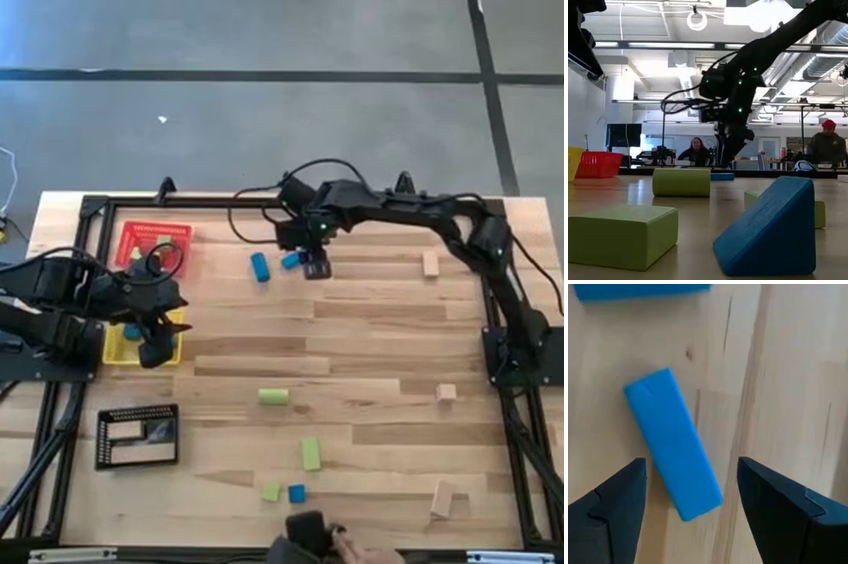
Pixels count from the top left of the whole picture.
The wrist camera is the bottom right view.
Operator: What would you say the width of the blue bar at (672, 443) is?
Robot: 25 mm
